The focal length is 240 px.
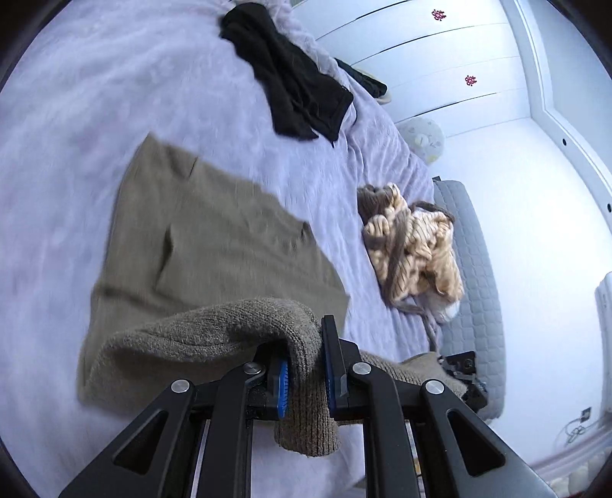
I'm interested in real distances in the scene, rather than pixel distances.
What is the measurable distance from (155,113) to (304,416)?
33.9 cm

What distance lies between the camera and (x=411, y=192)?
1.04 meters

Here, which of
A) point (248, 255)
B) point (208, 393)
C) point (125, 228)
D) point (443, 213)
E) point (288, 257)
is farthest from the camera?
point (443, 213)

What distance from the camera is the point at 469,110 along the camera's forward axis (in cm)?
144.3

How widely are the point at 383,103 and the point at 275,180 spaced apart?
1.77m

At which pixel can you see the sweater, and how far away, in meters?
(214, 245), 0.278 meters

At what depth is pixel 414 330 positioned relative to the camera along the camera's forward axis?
2.809 feet

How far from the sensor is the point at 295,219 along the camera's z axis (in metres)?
0.42

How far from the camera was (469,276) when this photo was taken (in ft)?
3.72

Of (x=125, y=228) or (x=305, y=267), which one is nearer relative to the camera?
(x=125, y=228)

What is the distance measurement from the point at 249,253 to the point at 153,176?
0.17 meters

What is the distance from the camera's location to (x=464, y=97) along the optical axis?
53.95 inches

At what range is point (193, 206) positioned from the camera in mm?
258

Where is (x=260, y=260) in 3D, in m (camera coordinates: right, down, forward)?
(-0.068, 0.000, 0.343)

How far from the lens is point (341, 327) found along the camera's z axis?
1.625ft

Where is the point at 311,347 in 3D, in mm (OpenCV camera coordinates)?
(2, 33, 88)

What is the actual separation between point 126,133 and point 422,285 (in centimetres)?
100.2

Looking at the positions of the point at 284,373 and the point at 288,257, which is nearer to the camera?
the point at 284,373
